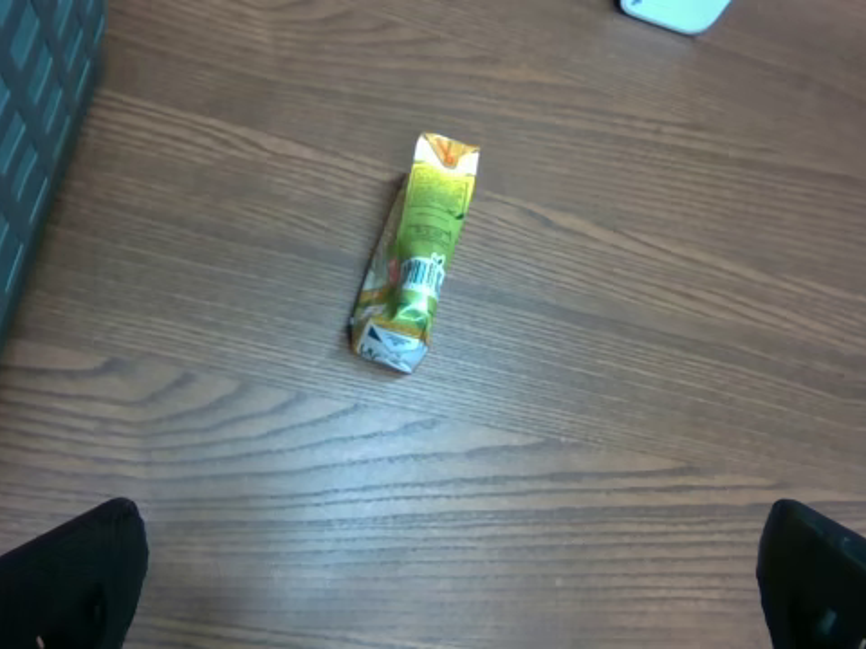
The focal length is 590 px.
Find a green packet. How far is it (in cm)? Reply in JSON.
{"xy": [394, 314], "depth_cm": 30.8}
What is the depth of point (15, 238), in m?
0.269
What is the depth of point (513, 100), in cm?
43.6
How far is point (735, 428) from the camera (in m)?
0.406
